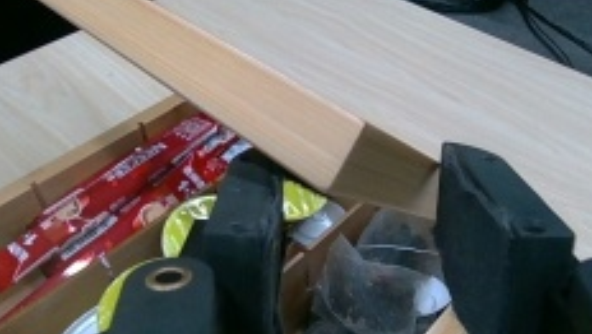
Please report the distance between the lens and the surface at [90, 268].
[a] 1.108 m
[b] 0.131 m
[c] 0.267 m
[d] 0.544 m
[c] 0.267 m

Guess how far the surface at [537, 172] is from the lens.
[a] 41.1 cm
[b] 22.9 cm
[a] 41.1 cm

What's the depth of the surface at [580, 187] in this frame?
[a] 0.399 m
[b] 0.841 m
[a] 0.399 m

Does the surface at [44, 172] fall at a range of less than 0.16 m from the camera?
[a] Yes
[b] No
[b] No

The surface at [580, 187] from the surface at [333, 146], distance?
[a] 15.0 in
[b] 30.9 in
[a] 15.0 in

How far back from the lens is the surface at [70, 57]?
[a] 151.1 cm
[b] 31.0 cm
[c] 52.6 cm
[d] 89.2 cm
[c] 52.6 cm

